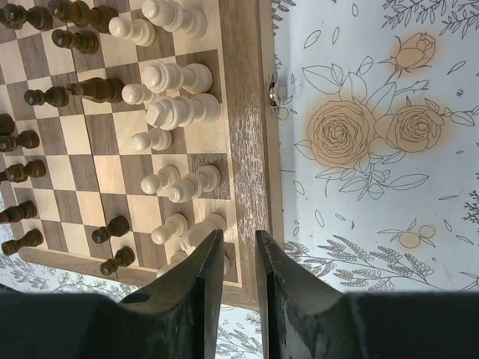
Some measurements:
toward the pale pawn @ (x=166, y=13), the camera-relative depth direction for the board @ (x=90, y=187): closer
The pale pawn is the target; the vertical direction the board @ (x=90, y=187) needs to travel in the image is up.
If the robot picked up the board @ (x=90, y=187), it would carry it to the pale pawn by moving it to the right in the frame.
